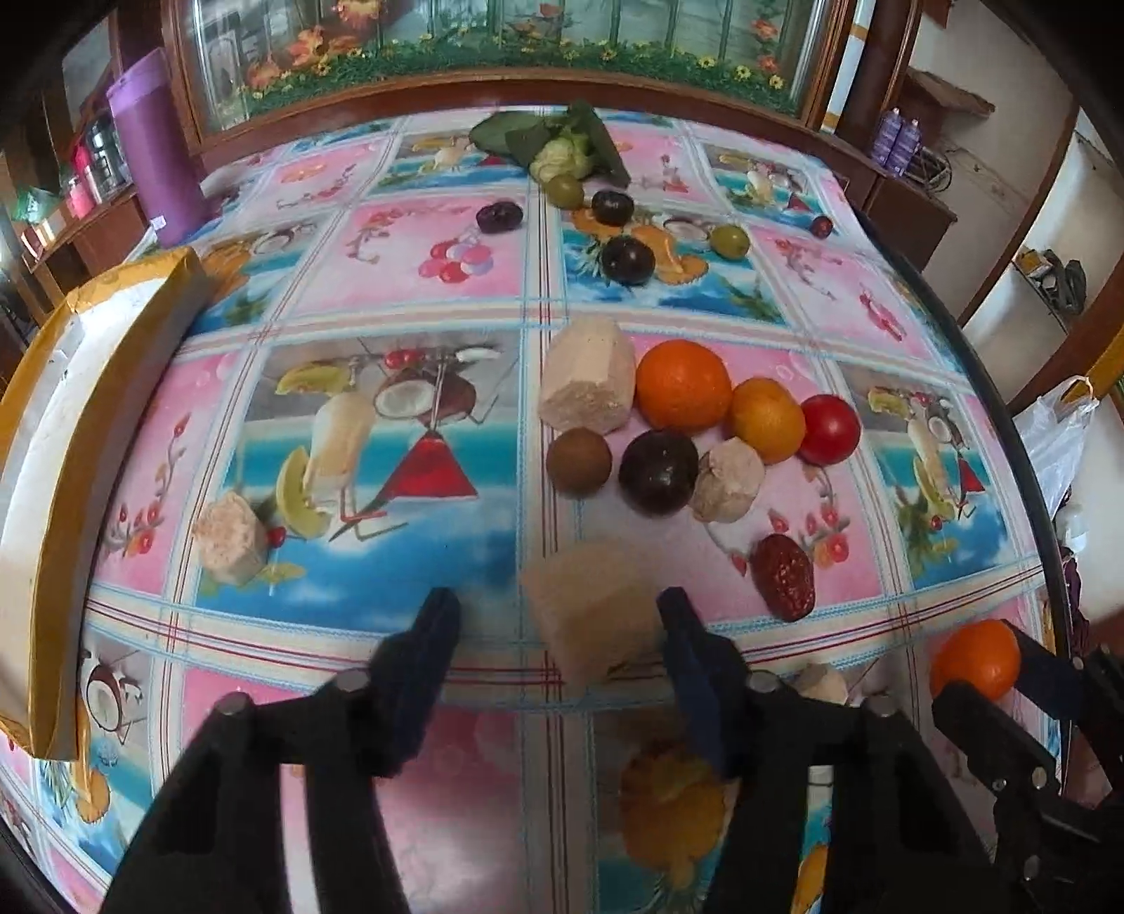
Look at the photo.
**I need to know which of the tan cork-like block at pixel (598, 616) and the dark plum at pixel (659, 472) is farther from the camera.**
the dark plum

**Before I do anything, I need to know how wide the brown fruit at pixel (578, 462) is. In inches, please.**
0.8 in

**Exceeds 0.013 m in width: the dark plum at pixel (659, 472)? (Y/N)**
Y

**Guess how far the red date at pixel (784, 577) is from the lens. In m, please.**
0.122 m

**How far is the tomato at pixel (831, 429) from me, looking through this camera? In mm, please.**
142 mm

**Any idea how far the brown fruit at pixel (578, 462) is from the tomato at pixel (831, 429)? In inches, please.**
4.0 in

